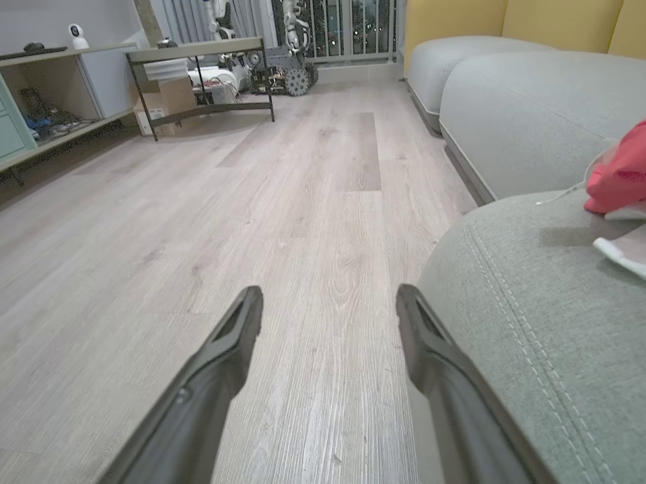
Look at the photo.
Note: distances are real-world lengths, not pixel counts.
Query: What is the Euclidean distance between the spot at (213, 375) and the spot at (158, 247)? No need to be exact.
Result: 1027 mm
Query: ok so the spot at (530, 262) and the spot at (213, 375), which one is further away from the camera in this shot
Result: The spot at (530, 262)
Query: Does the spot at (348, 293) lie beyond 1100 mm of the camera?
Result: Nope
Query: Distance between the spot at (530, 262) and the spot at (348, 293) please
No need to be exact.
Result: 525 mm
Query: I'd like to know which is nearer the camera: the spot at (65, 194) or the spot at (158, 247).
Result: The spot at (158, 247)
